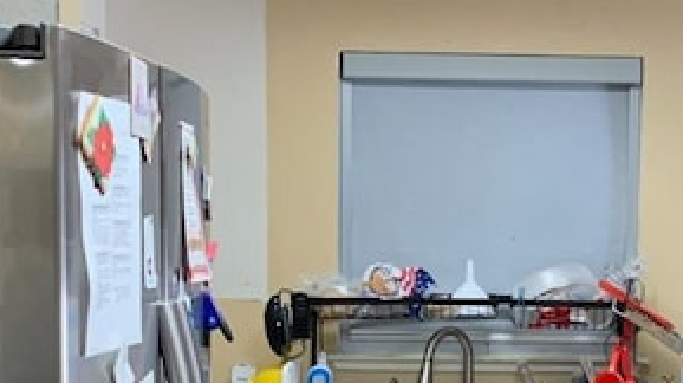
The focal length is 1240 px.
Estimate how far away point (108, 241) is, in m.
1.310
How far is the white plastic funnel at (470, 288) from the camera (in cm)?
346.7
